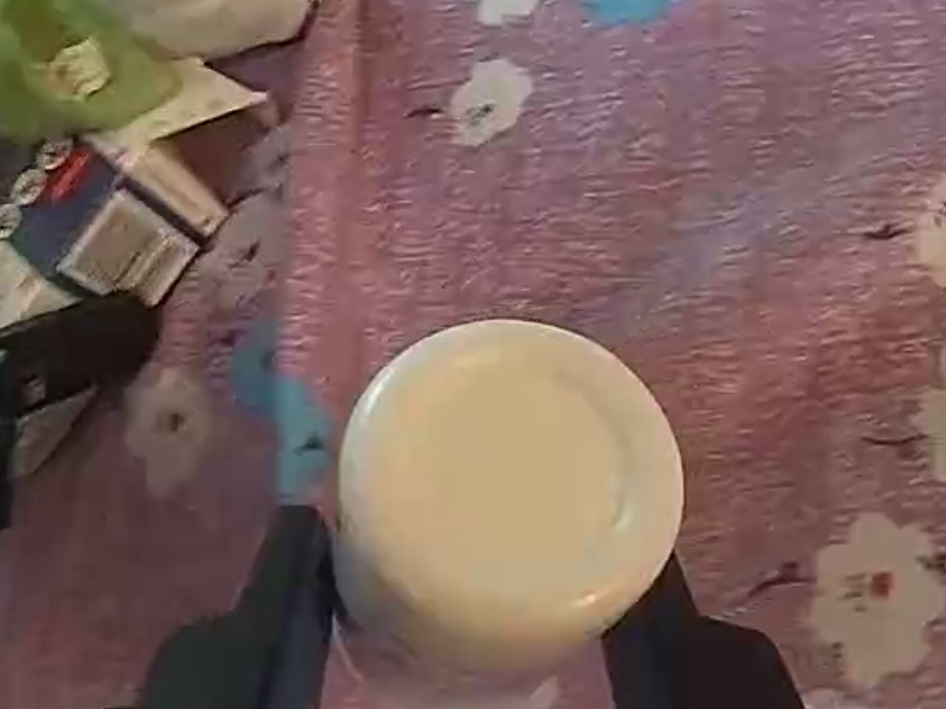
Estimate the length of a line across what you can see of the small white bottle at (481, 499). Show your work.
True span ≈ 3.4 cm
Edge pixels: (376, 377), (599, 637)
Span in the image = √((599 - 376)² + (637 - 377)²) = 343 px
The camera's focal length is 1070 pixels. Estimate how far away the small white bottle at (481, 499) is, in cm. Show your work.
Distance = focal length × true span / span in the image = 1070 × 3.4 / 343 = 10.6 cm
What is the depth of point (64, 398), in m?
0.213
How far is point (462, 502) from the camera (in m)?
0.097
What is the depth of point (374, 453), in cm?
10.0
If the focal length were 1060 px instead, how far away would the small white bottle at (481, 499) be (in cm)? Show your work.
Distance = focal length × true span / span in the image = 1060 × 3.4 / 343 = 10.5 cm
